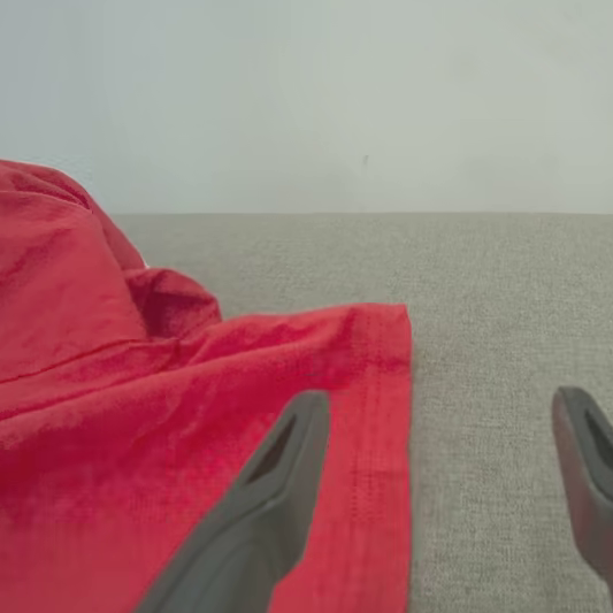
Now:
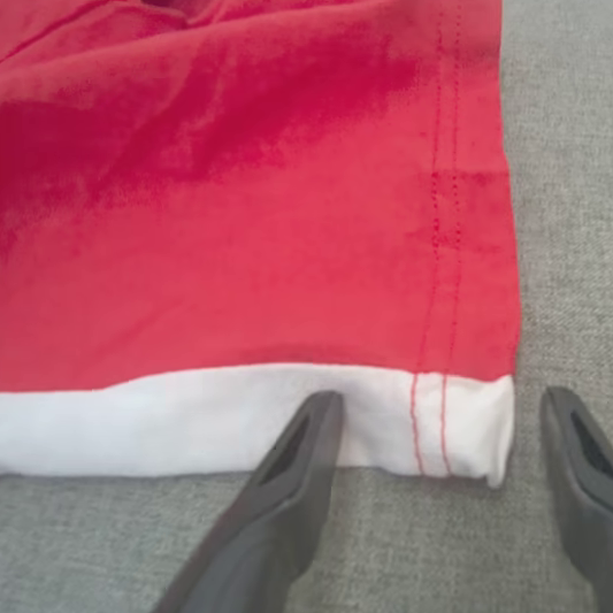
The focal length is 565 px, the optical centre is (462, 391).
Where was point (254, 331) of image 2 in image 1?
hidden
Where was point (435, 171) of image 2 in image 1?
[356, 468]
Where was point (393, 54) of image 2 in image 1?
[332, 371]
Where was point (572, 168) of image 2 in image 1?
[458, 455]
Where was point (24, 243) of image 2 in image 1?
[40, 527]
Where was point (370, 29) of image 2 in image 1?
[313, 360]
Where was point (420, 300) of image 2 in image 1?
[335, 582]
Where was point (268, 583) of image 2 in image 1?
on the gripper
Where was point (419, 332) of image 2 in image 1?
[332, 611]
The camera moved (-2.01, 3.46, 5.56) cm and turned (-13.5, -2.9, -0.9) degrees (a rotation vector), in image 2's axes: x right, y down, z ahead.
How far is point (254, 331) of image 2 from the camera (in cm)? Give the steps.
In image 1: hidden, so can't triangulate
Depth by eye ≈ 11.7 cm
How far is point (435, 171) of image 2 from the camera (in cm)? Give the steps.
In image 1: (356, 468)
Lens distortion: small
Without the rotation = (356, 468) rotated by (13.5, 2.9, 0.9) degrees = (386, 333)
Parallax in y = 333 − 171 = 162 px
Pixels from centre = 333 − 391 = -58 px
Depth = (focal length × move down − pixels from centre × move ahead) ÷ parallax = (565 × 3.46 − (-58) × 5.56) ÷ 162 = (1954.9 − (-322.48)) ÷ 162 = 2277.38 ÷ 162 = 14.1 cm
